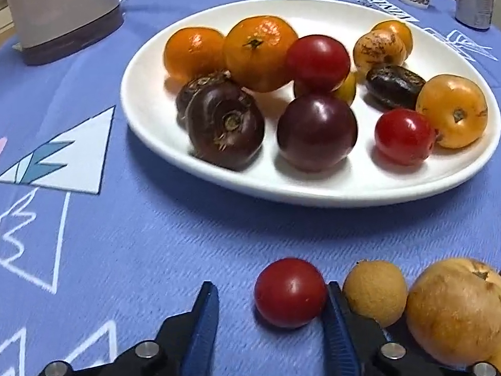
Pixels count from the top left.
Prompt: With x increasing rightward, is the step dx from the image centre to the blue cloth at (26, 279) positive? Format: JSON
Response: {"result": "no"}

Prompt: With col = 1 - int(2 * x / width), which index would the blue cloth at (26, 279) get, column 1 or column 0? Format: JSON
Response: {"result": "column 1"}

